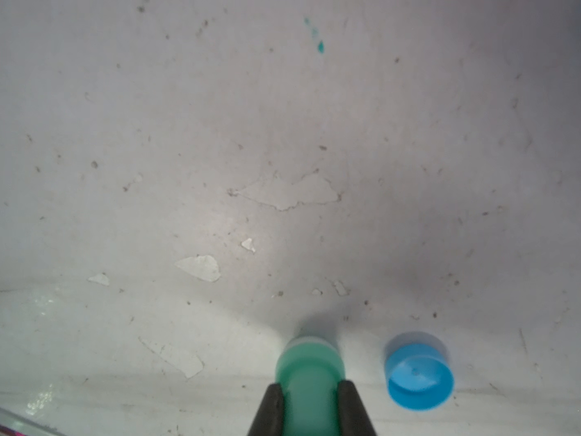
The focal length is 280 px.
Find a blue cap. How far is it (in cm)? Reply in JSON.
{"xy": [418, 375], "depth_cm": 11.5}
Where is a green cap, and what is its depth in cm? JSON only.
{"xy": [309, 370], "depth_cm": 9.3}
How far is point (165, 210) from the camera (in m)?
0.107
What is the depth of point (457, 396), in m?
0.122
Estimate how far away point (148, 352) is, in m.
0.128
